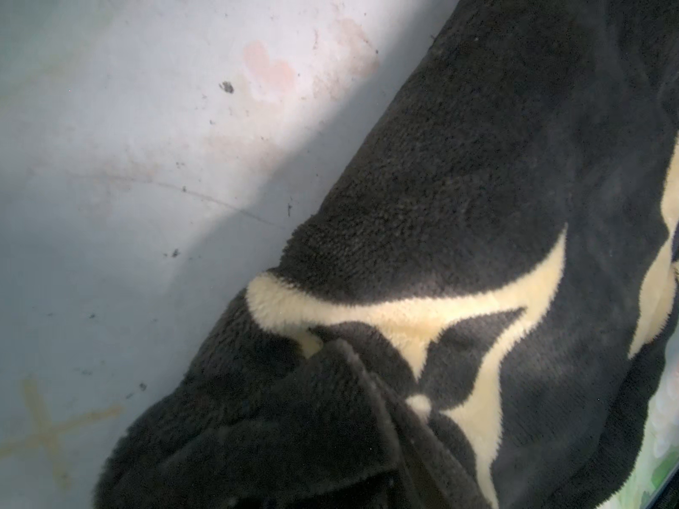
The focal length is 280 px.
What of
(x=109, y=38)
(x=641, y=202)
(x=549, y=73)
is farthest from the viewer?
(x=641, y=202)

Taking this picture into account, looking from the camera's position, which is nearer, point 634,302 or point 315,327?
point 315,327

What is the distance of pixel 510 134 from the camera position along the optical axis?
0.306ft

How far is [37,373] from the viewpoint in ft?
0.247

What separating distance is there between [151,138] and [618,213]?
0.618 feet

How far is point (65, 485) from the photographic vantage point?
0.079 metres

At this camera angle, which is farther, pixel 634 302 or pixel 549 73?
pixel 634 302

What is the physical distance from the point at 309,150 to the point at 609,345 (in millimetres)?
176

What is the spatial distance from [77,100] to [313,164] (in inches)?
2.50

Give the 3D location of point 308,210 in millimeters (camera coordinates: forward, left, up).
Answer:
(101, 11, 14)

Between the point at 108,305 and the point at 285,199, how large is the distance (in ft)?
0.190

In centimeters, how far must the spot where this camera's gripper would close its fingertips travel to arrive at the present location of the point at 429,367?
3.4

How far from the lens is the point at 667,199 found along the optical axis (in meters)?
0.144

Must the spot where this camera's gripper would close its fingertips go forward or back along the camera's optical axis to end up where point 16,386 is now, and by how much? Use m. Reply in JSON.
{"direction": "back", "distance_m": 0.020}

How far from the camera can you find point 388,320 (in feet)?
0.295

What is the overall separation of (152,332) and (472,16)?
145 mm

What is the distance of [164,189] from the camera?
8.4 cm

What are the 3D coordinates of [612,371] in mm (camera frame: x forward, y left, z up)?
(151, -150, -60)

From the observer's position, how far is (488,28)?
9.9cm

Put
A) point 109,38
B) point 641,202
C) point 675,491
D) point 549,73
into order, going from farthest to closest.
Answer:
1. point 675,491
2. point 641,202
3. point 549,73
4. point 109,38

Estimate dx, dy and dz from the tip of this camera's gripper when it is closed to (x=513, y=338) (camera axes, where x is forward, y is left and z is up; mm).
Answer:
(16, -66, 22)

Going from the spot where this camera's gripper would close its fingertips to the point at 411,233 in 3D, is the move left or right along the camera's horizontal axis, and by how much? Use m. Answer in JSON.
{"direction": "right", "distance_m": 0.020}

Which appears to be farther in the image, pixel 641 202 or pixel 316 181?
pixel 641 202

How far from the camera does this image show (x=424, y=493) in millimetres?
62

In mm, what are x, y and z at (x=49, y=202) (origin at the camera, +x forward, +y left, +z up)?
(74, 74, 12)

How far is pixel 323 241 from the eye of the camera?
0.091 metres

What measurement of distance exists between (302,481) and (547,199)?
4.17 inches
